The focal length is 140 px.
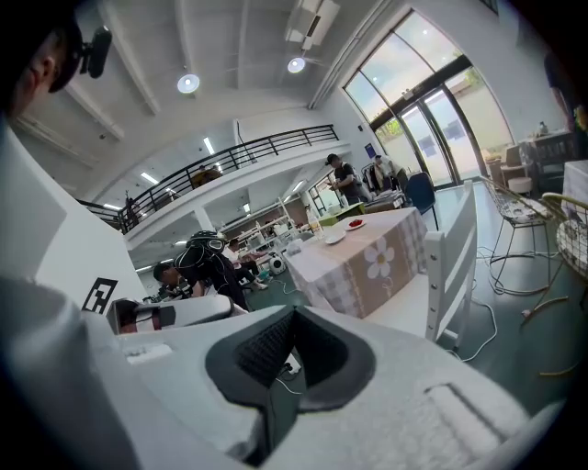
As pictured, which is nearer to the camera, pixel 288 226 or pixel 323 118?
pixel 288 226

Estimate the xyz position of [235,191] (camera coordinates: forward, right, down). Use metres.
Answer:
(3.409, -1.569, -1.135)

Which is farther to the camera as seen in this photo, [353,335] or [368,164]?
[368,164]

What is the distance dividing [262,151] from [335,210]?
10.149ft

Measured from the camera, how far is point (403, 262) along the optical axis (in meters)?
0.547

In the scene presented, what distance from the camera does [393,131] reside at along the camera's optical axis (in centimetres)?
298.3

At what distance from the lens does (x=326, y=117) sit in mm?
4389

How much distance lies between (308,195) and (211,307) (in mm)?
6108

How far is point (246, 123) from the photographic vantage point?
366.1 centimetres

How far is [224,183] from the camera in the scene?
3.218m

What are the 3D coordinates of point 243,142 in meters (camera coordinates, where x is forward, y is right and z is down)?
(3.634, -1.588, -2.795)

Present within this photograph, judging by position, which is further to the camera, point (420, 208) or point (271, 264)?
point (271, 264)

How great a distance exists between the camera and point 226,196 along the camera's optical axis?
11.877 ft

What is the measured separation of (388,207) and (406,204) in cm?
56.4

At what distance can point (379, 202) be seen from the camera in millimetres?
3233

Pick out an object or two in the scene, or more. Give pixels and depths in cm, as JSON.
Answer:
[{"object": "plate", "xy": [335, 238], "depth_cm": 77.7}]

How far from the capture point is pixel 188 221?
3643 mm

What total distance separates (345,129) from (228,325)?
5831 millimetres
